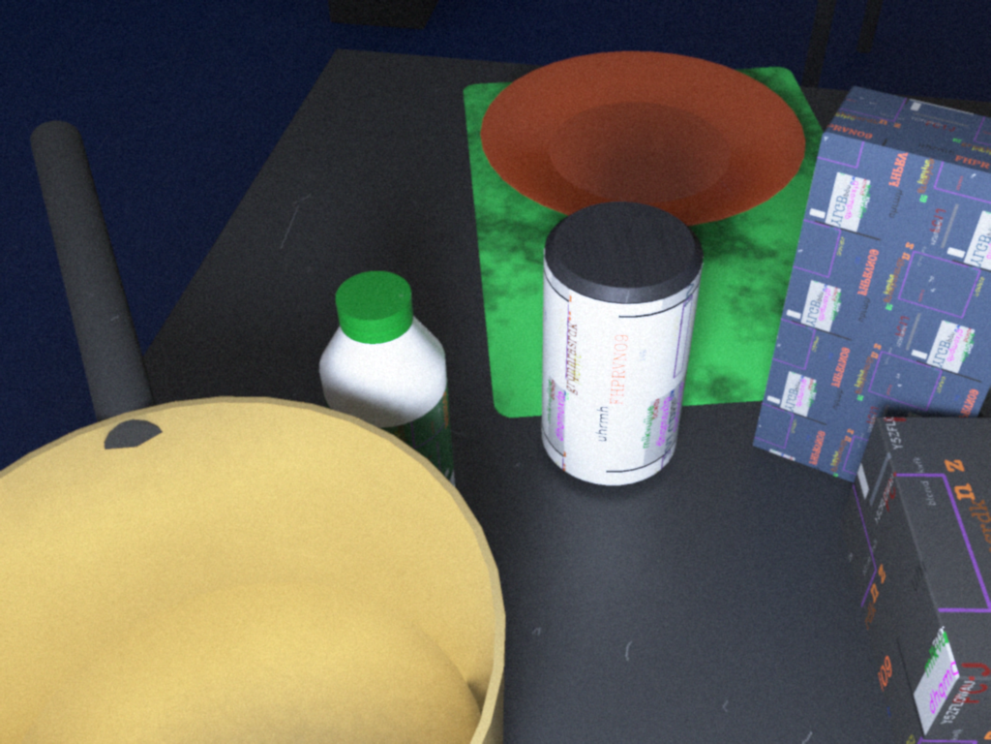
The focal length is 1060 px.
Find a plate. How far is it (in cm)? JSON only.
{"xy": [644, 136], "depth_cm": 71.0}
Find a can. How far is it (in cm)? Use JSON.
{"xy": [616, 339], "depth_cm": 43.3}
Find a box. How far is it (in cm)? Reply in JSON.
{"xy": [885, 282], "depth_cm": 42.3}
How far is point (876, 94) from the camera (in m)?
0.413
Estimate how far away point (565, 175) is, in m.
0.680
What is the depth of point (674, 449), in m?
0.509
